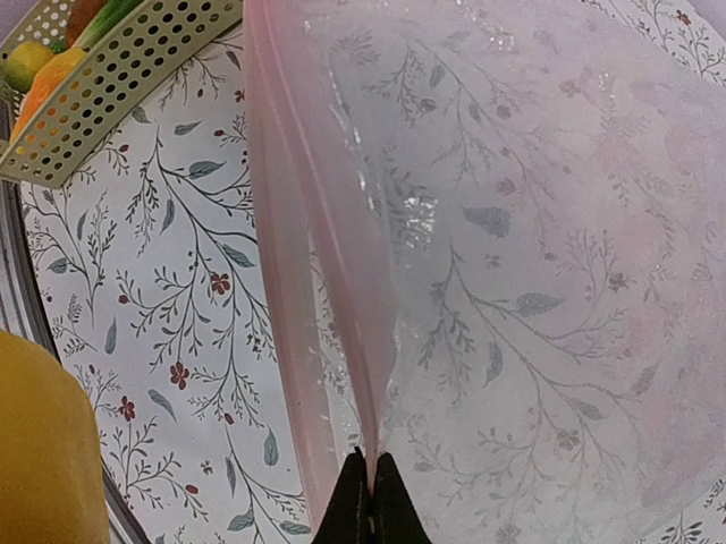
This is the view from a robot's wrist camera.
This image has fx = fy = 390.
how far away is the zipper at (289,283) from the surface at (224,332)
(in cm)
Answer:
~5.7 centimetres
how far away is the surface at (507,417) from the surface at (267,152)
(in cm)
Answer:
~23.6 centimetres
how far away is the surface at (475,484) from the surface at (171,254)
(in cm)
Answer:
~26.0 centimetres
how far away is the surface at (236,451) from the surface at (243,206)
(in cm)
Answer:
~16.8 centimetres
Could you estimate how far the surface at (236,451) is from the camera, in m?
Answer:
0.232 metres or so.
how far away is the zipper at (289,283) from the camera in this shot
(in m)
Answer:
I'd estimate 0.242 metres.
